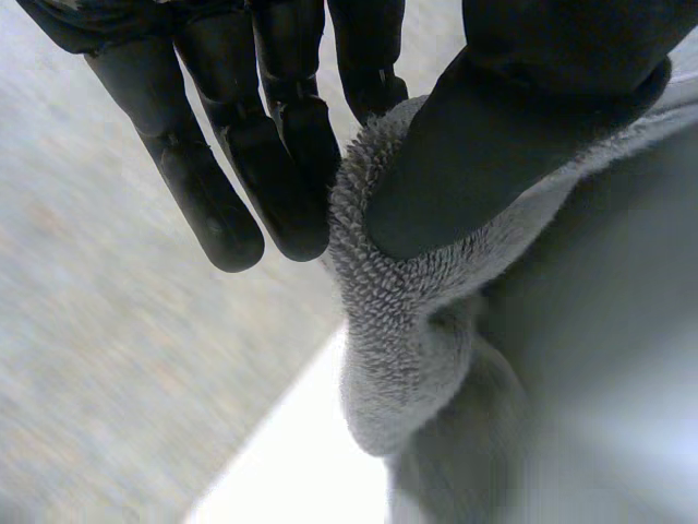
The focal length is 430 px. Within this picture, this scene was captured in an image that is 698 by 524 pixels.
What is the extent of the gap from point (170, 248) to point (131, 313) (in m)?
0.103

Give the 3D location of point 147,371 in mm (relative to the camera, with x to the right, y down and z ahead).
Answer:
(-277, 145, 584)

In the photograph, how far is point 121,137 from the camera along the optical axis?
0.578 meters

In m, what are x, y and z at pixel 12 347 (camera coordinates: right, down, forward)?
(-0.429, 0.104, 0.539)

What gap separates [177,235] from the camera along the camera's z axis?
597mm

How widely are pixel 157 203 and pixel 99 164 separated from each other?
88 millimetres

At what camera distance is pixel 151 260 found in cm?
58.7

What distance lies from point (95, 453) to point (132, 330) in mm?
168

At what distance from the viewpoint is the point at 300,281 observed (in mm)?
646

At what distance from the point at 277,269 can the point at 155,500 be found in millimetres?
361

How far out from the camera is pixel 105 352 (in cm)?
56.9

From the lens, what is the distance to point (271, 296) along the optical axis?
24.94 inches

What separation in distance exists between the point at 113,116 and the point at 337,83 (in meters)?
0.324

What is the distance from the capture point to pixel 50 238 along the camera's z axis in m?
0.552

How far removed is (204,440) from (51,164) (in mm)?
425

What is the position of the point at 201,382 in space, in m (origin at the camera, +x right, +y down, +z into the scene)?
(-0.211, 0.166, 0.604)

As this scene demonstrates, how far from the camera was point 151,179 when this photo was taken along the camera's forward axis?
1.930ft

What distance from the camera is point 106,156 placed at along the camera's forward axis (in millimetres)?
572
